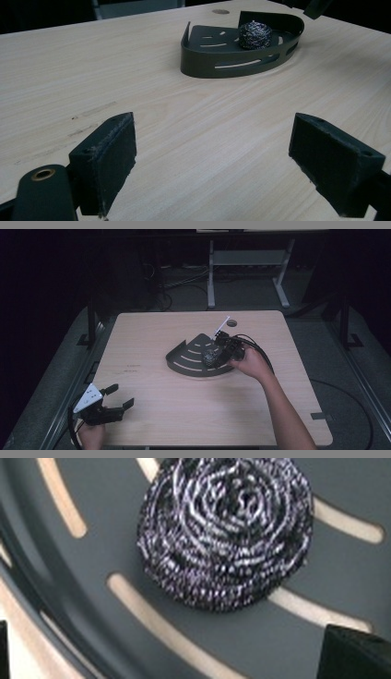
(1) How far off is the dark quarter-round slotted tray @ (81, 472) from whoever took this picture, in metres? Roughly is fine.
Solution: I'd estimate 0.18 metres.
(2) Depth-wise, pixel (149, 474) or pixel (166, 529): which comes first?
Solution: That would be pixel (166, 529).
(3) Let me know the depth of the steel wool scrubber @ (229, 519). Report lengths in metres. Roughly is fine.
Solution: 0.14 metres or so.
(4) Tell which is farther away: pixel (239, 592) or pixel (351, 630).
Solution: Pixel (239, 592).
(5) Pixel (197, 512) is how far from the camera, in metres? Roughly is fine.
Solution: The camera is 0.14 metres from pixel (197, 512).
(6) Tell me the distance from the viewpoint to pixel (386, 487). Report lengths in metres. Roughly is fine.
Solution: It's about 0.19 metres away.
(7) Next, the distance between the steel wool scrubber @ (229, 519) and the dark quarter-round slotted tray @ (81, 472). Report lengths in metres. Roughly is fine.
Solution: It's about 0.08 metres.
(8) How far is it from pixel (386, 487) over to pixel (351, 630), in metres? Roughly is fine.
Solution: The distance is about 0.11 metres.
